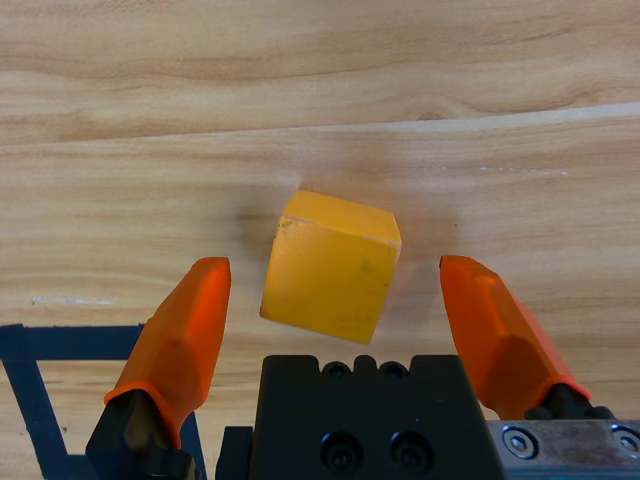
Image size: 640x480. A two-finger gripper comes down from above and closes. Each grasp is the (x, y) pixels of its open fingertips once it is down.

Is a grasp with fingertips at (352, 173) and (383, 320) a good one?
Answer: Yes

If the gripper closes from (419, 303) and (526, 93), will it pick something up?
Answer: No

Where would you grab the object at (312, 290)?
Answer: [[257, 232], [410, 271]]

